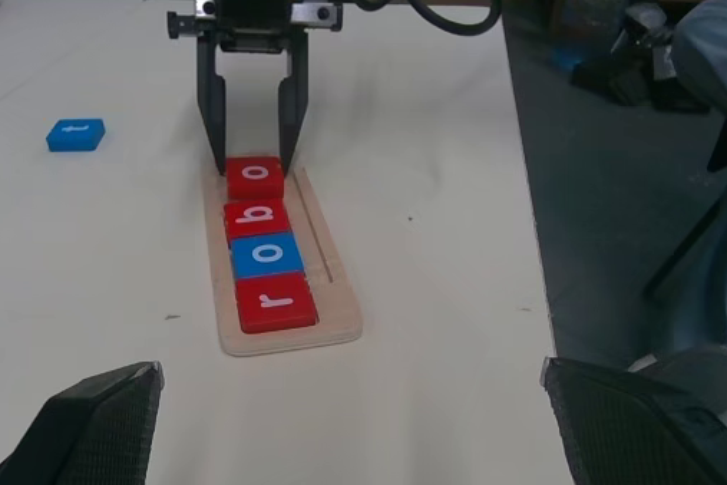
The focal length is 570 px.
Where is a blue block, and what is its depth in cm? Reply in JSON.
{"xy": [257, 256], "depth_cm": 28.5}
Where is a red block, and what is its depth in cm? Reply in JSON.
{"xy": [273, 303], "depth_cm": 25.9}
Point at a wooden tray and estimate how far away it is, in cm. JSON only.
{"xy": [340, 325], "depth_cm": 25.9}
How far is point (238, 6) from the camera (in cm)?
29.8
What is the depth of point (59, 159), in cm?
38.2
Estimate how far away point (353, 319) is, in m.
0.261
